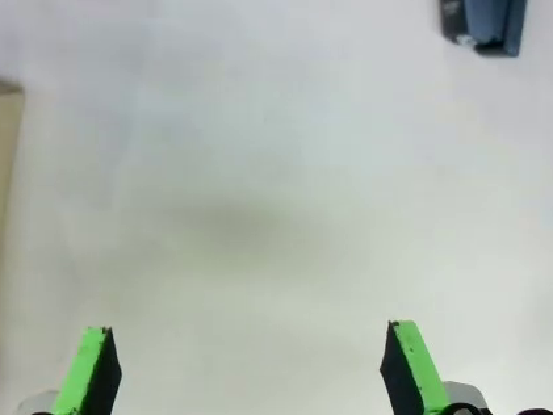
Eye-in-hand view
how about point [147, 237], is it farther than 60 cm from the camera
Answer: no
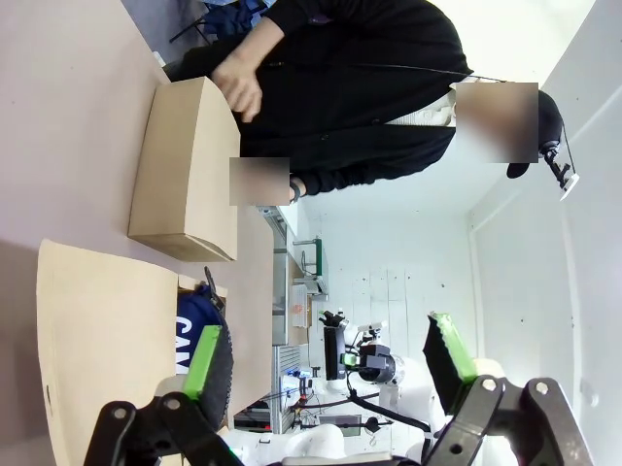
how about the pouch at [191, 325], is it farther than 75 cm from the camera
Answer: no
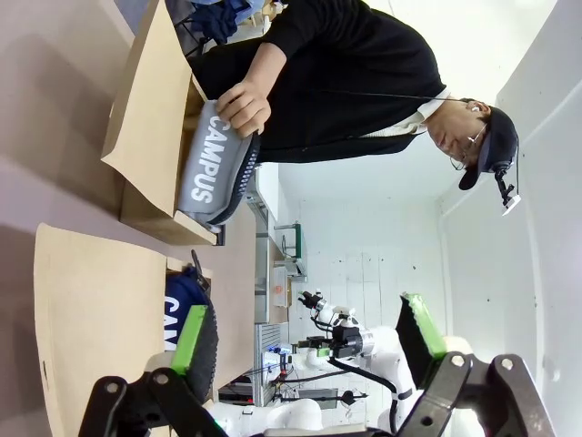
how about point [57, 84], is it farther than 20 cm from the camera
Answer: yes
